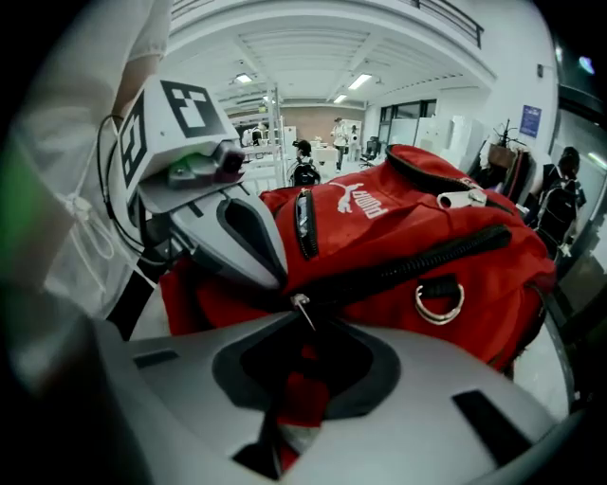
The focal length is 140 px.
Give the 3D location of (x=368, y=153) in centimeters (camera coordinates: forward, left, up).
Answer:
(435.3, -206.8, 307.4)

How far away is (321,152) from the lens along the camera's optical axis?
10.522 ft

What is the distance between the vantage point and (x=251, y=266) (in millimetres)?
109

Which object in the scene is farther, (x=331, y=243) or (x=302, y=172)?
(x=302, y=172)

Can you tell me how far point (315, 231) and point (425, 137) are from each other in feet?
11.61

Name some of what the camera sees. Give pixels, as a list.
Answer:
- metal ring (440, 301)
- black main zipper (417, 261)

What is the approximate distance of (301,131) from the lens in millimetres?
4886

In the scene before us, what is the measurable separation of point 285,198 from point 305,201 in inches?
4.63

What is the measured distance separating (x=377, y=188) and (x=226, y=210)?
0.19 m

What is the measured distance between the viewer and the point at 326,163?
348.9cm

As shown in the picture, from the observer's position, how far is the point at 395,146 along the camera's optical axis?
19.6 centimetres

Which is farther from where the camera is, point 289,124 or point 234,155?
point 289,124

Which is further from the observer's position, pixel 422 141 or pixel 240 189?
pixel 422 141

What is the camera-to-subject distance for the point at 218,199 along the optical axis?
0.11 m

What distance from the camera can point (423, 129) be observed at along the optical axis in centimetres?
194.8

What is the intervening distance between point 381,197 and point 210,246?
7.35 inches

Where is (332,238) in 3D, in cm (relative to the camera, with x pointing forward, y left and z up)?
(14.0, -2.3, 0.3)

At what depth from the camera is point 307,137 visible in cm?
497.2
